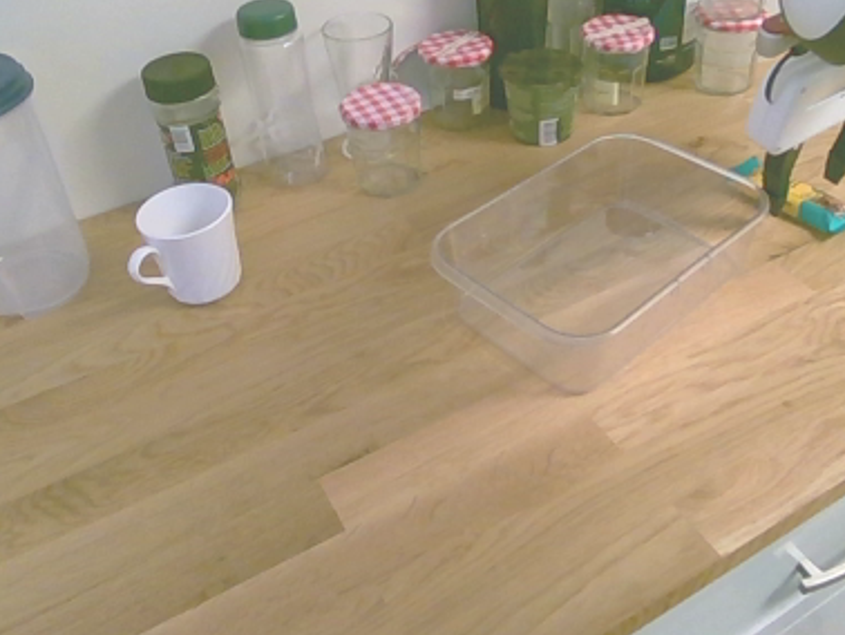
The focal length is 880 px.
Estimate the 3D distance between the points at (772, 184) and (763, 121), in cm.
10.2
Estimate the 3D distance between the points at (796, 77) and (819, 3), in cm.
13.6
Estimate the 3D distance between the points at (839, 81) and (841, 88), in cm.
1.1
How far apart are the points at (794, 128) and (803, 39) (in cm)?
15.0
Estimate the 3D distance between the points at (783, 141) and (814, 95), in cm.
4.5
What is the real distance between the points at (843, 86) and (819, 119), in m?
0.03
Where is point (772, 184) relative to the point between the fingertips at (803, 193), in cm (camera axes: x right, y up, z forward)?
-4.6, 0.6, -4.2
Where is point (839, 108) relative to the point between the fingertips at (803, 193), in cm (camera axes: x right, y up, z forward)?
-0.9, 6.9, -9.7
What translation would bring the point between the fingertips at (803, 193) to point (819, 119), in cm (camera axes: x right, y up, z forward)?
-3.0, 5.8, -10.5
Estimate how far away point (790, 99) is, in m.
0.70
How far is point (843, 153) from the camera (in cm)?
84.0
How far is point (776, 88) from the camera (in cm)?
70.5
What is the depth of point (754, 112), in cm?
73.0
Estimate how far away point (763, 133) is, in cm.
72.8
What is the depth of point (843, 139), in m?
0.83
